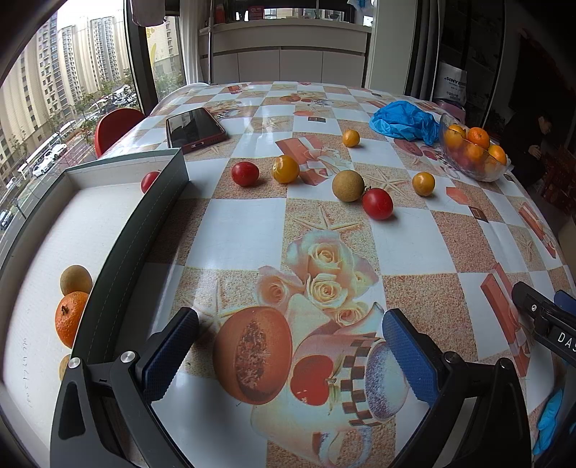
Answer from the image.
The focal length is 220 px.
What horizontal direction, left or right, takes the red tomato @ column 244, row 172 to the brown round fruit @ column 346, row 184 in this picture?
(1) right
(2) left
1

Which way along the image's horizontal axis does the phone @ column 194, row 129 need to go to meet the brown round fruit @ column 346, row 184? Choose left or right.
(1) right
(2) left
1

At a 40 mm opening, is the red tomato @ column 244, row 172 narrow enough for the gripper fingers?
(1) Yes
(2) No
1

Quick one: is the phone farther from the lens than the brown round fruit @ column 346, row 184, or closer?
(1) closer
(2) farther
2

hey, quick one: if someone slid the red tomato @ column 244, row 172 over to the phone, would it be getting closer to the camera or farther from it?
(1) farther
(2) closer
1

